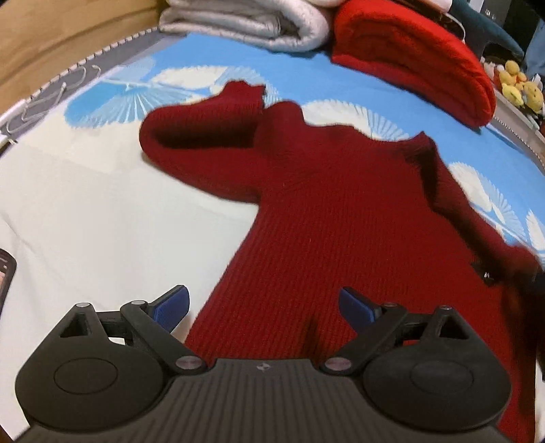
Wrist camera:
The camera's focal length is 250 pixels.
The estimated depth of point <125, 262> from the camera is 20.9 centimeters.
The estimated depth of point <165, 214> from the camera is 24.4 centimeters.
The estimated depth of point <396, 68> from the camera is 53.9 centimeters.
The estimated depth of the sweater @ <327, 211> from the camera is 23.3 centimeters.
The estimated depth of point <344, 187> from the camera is 25.3 centimeters.
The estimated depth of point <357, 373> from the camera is 5.8 centimeters.
